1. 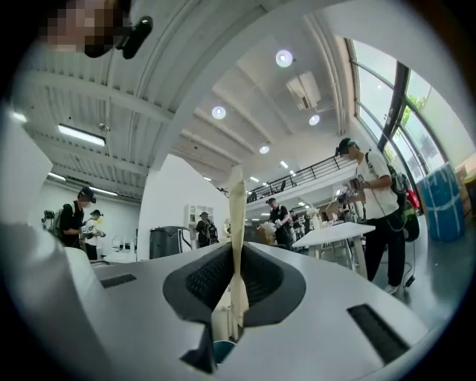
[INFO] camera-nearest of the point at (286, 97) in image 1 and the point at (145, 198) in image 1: the point at (145, 198) in image 1
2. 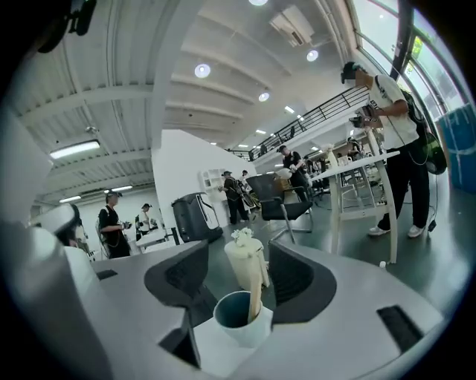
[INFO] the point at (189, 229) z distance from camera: 1.88m
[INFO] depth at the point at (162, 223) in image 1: 2.30m
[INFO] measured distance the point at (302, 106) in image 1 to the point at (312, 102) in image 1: 0.45m
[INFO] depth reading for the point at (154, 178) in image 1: 2.24m
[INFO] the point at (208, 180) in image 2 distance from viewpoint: 3.47m
